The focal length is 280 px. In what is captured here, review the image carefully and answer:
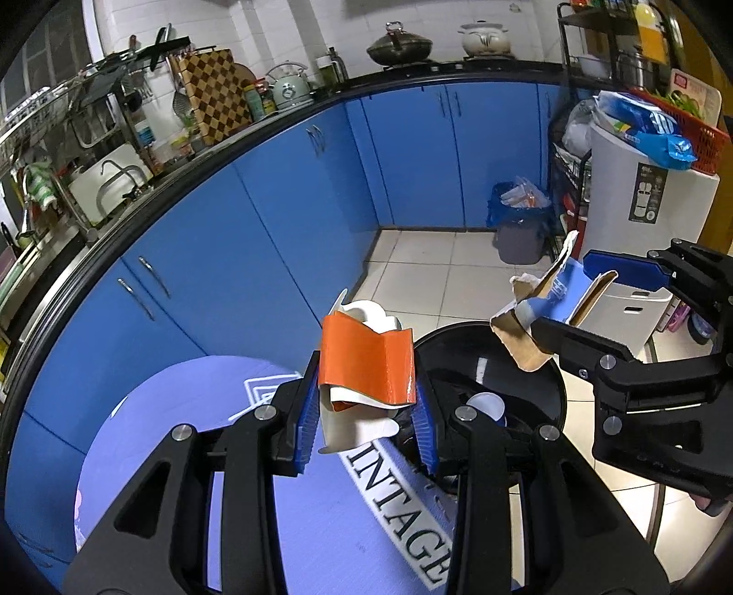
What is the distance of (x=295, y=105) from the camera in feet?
3.667

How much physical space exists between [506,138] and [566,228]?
43.3cm

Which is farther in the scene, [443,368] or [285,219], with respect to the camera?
[285,219]

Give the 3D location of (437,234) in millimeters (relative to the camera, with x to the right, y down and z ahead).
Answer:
(368, -310, 1389)

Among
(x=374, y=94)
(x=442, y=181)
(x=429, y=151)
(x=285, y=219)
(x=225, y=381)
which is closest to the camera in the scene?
(x=225, y=381)

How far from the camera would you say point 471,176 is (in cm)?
110.1

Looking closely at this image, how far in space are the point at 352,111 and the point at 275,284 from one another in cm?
84.6

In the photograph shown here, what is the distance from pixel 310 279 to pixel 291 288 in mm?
100

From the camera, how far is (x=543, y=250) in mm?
1091

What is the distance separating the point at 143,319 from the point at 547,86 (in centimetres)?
142.2

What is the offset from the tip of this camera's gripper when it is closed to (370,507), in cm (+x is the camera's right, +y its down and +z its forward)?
(0.4, 12.8, 4.1)

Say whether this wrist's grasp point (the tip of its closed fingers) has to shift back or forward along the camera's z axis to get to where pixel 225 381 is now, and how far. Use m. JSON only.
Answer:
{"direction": "forward", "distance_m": 0.166}

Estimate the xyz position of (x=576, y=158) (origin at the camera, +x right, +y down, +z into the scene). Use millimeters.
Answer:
(715, -466, 675)

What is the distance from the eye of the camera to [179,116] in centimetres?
80.2

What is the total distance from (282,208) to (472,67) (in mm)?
1031

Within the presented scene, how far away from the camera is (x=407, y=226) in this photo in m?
1.449

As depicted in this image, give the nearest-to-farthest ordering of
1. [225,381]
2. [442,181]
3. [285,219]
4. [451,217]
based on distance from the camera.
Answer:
[225,381], [285,219], [442,181], [451,217]

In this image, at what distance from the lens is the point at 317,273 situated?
3.245 ft

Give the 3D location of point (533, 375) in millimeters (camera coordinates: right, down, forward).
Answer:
(227, 109, 323)

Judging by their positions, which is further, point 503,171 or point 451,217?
point 451,217

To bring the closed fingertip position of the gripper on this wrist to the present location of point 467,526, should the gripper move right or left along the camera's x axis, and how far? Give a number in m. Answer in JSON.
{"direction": "right", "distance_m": 0.020}

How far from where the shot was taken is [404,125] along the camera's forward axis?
1.034m

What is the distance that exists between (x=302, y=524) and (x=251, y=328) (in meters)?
0.619

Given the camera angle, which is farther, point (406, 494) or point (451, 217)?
point (451, 217)

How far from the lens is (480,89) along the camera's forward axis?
2.616ft

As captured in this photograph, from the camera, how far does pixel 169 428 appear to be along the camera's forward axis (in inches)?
10.31

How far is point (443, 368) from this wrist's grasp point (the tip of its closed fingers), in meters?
0.293
